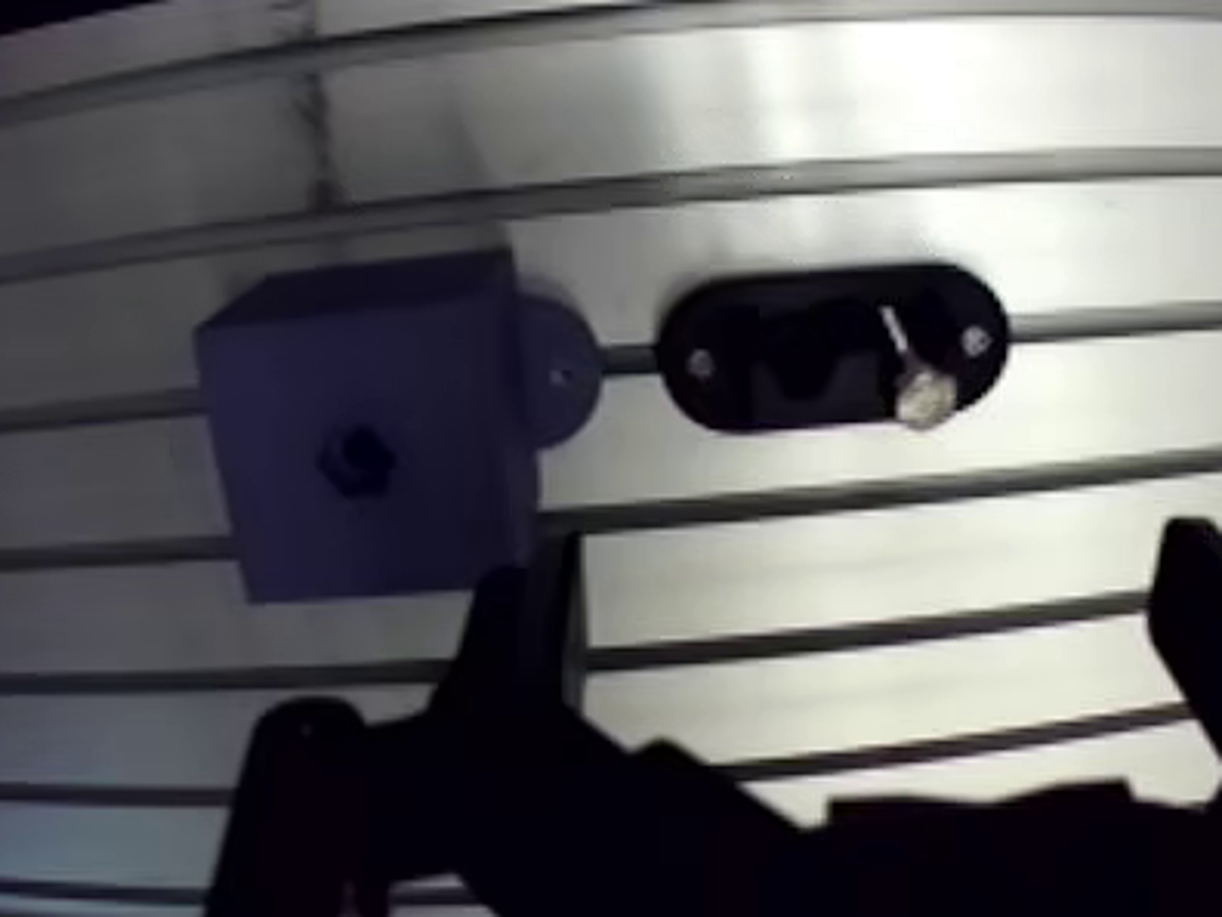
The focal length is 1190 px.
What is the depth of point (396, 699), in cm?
38.7
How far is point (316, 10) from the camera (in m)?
0.32
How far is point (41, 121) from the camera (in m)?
0.32
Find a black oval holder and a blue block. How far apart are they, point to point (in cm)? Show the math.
Black oval holder: at (754, 353), depth ≈ 33.9 cm
Blue block: at (368, 430), depth ≈ 29.0 cm
Difference across the image ≈ 10.2 cm
Depth difference = 33.9 - 29.0 = 4.9 cm
Total distance = √(difference across the image² + depth difference²) = √(10.2² + 4.9²) = 11.3 cm
